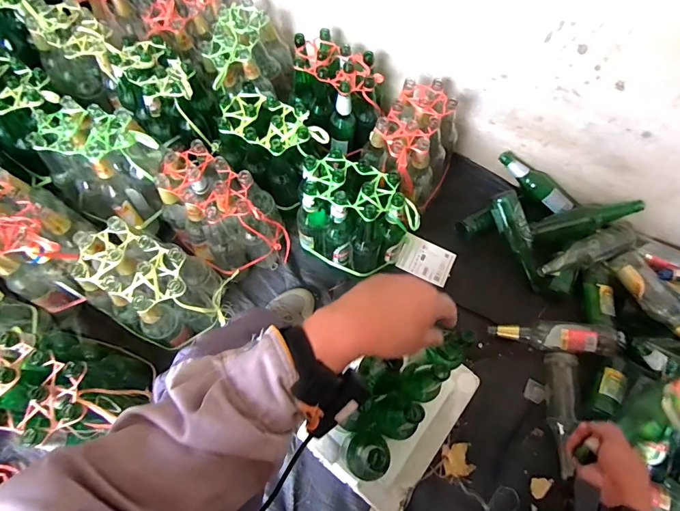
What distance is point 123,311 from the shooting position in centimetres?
81.3

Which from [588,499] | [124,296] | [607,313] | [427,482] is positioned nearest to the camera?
[588,499]

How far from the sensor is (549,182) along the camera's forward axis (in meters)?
1.014

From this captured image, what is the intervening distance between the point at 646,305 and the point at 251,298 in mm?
928

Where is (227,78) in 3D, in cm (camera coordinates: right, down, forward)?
(-28.4, -44.5, 100.2)

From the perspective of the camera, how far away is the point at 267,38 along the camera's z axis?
106.4 cm

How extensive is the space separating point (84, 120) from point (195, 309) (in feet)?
1.592

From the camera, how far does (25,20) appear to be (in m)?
0.964

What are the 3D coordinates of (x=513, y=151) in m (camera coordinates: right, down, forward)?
(0.451, -0.270, 1.034)

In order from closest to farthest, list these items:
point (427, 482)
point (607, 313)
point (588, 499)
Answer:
1. point (588, 499)
2. point (427, 482)
3. point (607, 313)

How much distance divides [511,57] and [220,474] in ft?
3.051

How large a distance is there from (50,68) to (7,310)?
62.7 cm

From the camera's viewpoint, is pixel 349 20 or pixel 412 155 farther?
pixel 349 20

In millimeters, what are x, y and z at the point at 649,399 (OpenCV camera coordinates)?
(445, 206, 573)

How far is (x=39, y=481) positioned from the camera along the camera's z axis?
0.937ft

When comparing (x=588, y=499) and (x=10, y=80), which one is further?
(x=10, y=80)

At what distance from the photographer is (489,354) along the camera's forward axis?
0.951m

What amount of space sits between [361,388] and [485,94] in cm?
83.3

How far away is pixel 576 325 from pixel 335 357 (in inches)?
30.97

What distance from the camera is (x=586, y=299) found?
3.175ft

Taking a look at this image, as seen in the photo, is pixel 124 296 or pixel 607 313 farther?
pixel 607 313

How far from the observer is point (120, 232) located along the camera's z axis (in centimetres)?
78.6

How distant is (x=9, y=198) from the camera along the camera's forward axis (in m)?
0.804
